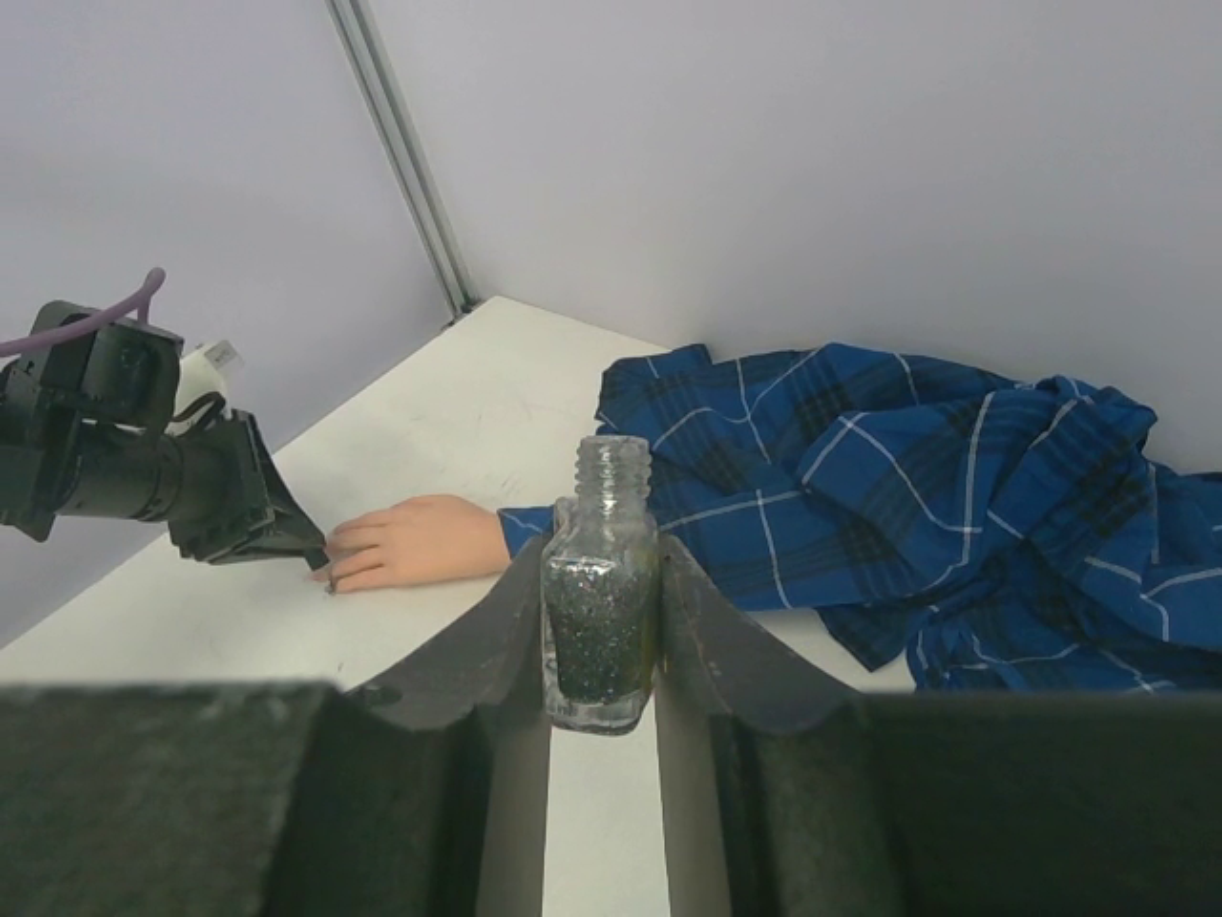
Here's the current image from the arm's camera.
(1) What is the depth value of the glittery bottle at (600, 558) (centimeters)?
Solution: Around 10.8 centimeters.
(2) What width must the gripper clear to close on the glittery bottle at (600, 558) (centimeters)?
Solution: Looks like 1.7 centimeters.
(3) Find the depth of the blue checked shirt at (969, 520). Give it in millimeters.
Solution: 432 millimeters, roughly.
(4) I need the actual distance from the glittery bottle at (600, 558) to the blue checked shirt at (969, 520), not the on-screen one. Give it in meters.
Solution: My estimate is 0.386 meters.
